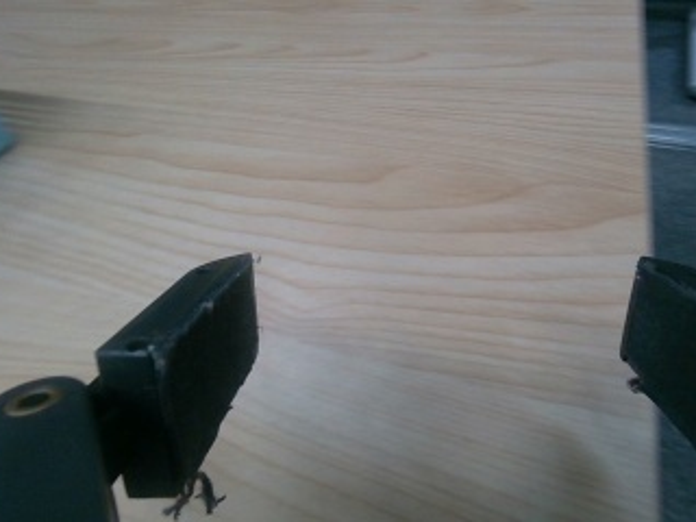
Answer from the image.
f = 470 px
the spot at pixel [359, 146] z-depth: 8.0 in.
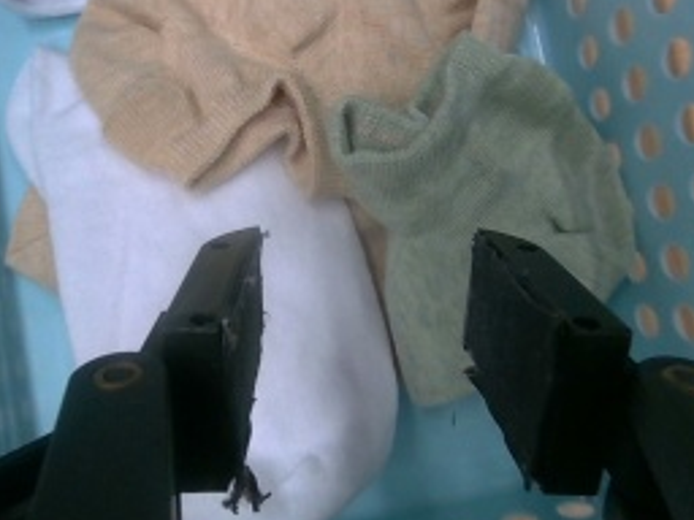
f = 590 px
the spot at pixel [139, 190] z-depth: 5.9 in.
